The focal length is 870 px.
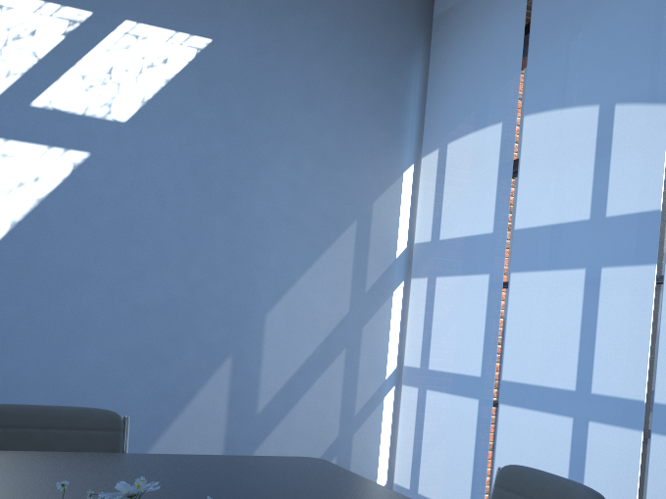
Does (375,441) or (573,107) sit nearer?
(573,107)

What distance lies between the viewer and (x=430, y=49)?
6.42 metres

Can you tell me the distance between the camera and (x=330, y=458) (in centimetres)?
596

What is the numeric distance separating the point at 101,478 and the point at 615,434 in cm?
252

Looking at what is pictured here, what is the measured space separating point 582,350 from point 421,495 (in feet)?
6.19

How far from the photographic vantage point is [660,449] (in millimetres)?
3643

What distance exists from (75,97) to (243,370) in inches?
78.0

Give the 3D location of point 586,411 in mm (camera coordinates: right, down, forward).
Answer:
(1244, 793, 4152)

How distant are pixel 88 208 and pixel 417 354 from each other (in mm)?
2318

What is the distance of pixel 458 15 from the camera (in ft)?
19.6

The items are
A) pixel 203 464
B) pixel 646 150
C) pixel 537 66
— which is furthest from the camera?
pixel 537 66

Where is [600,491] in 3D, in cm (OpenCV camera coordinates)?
(127, 115, 397)

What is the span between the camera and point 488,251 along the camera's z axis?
5.20 m

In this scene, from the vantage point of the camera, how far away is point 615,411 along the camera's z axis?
395cm

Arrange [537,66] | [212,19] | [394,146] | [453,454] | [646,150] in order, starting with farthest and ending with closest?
[394,146] → [212,19] → [453,454] → [537,66] → [646,150]

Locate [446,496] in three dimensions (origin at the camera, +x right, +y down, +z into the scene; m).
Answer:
(0.71, 1.54, 5.30)

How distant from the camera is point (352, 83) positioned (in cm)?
618

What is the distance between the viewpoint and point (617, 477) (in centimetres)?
387

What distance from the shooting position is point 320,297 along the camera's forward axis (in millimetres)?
5998

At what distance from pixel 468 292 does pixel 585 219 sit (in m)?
1.17

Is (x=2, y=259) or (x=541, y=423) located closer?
(x=541, y=423)

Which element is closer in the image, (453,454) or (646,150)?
(646,150)

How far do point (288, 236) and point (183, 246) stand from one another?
2.33ft
